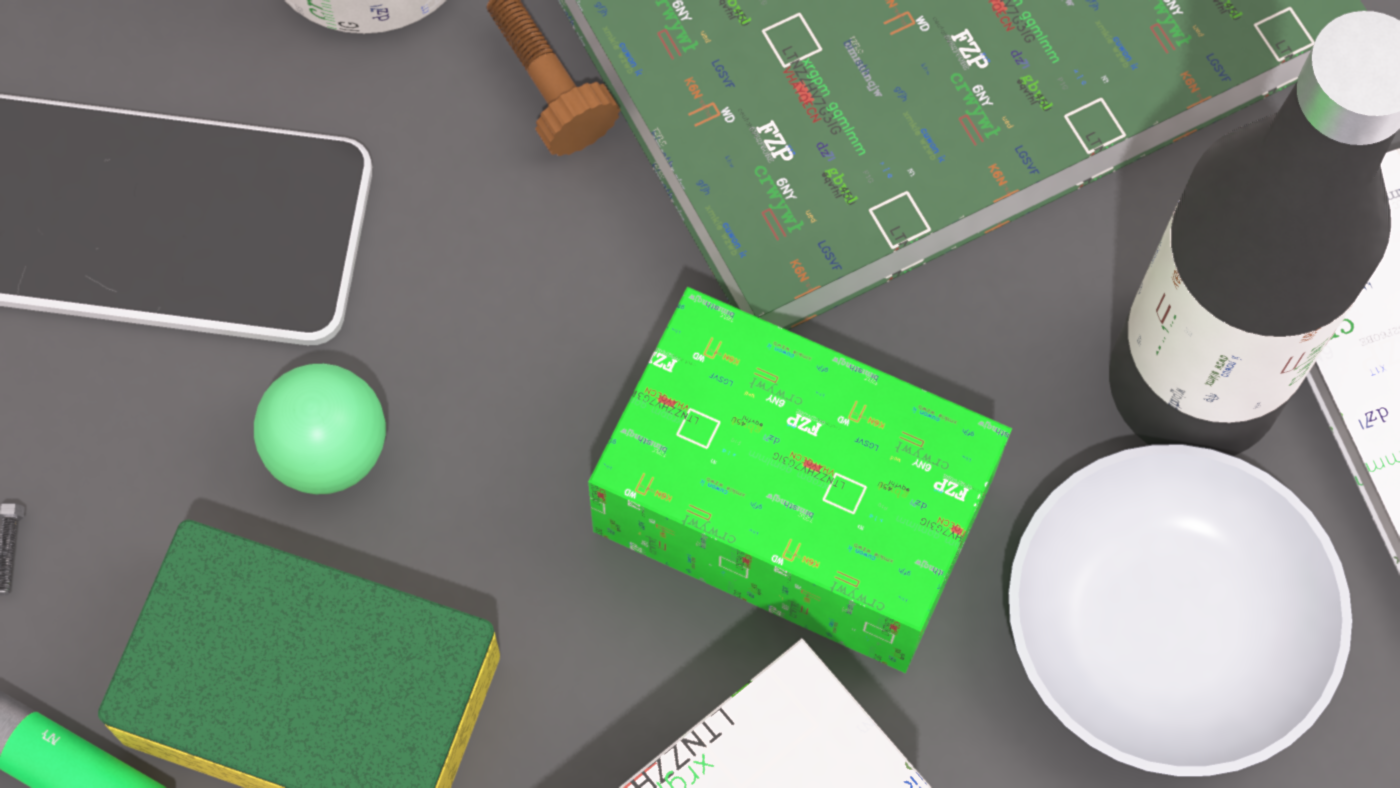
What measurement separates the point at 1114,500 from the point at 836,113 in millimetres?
162

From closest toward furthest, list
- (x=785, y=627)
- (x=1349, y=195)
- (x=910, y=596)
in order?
(x=1349, y=195), (x=910, y=596), (x=785, y=627)

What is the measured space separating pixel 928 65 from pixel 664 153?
0.319 feet

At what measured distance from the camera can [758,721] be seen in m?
0.747

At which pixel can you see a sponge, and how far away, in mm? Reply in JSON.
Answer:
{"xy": [296, 672], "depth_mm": 795}

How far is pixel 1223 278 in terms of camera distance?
2.405 ft

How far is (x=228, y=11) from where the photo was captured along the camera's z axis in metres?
0.916

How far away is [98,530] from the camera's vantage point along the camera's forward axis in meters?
0.848

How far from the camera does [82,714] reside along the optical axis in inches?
32.56

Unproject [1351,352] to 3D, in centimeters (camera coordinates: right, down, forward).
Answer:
(21.9, -1.4, 85.8)

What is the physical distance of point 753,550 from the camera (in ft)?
2.595

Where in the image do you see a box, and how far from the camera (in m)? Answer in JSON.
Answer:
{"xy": [795, 478], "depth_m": 0.799}

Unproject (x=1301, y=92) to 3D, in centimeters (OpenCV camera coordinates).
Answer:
(15.7, -7.9, 66.6)

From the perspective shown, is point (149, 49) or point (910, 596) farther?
point (149, 49)

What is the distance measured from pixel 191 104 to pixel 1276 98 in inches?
15.16

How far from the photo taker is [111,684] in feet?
2.602

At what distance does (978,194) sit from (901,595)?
0.507 ft

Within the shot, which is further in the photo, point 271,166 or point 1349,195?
point 271,166

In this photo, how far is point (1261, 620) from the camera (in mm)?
837
